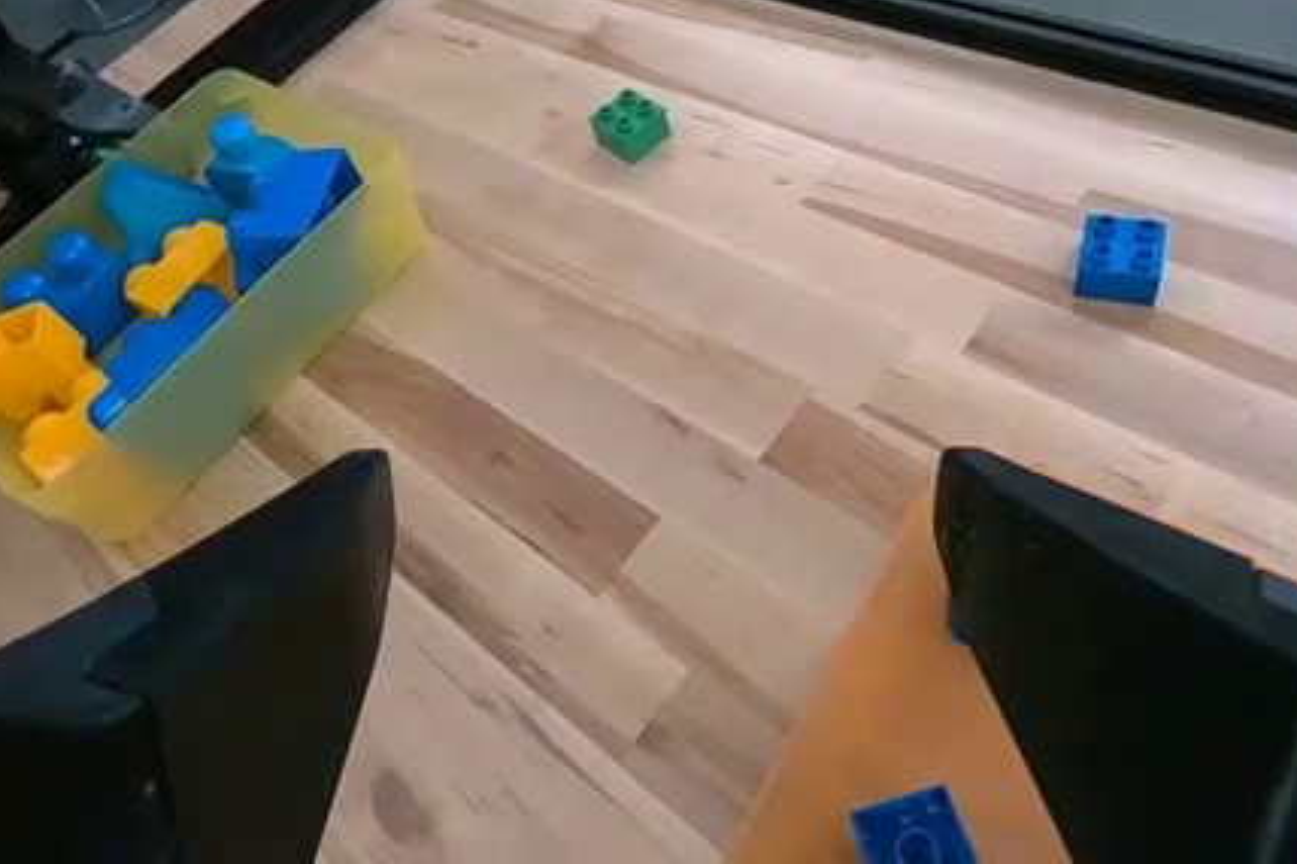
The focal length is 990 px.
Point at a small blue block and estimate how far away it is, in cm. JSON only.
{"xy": [1125, 241], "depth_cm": 42.3}
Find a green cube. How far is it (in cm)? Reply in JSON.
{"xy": [628, 122], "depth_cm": 55.8}
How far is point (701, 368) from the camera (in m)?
0.466
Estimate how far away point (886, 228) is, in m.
0.486
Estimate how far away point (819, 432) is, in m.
0.428
